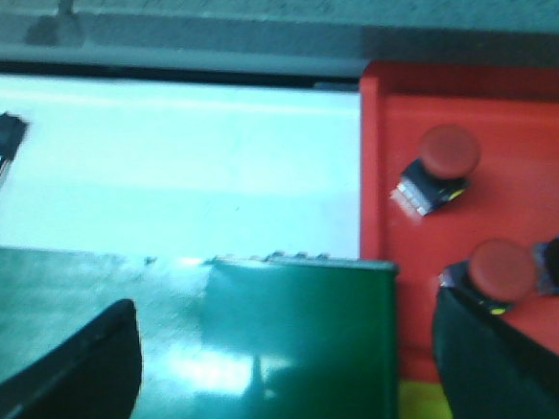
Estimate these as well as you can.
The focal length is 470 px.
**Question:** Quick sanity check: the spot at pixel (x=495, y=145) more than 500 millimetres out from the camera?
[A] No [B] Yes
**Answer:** A

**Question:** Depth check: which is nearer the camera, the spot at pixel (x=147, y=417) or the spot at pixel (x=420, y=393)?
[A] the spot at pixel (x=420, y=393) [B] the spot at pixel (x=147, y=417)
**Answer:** B

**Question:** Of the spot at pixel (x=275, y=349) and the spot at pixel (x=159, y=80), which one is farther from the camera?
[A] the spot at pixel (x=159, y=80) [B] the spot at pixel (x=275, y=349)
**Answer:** A

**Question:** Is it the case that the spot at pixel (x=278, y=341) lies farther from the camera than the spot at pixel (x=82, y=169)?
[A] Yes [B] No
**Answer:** B

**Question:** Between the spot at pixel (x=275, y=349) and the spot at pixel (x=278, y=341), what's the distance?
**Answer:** 4 millimetres.

